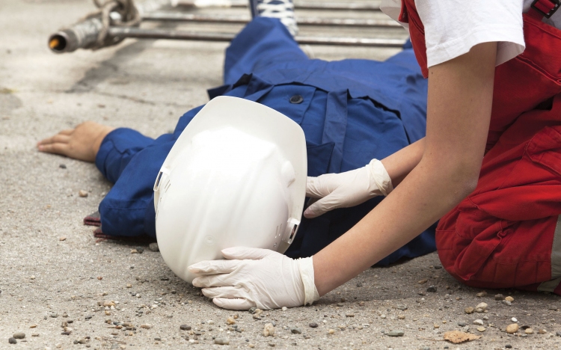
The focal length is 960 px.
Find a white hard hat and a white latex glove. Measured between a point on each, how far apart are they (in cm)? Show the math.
White hard hat: at (230, 183), depth ≈ 131.8 cm
White latex glove: at (256, 280), depth ≈ 132.2 cm
Difference across the image ≈ 13.7 cm
Depth difference = 132.2 - 131.8 = 0.4 cm
Total distance = √(difference across the image² + depth difference²) = √(13.7² + 0.4²) = 13.7 cm
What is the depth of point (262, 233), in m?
1.347
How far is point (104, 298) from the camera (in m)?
1.363
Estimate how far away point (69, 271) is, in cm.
146.4
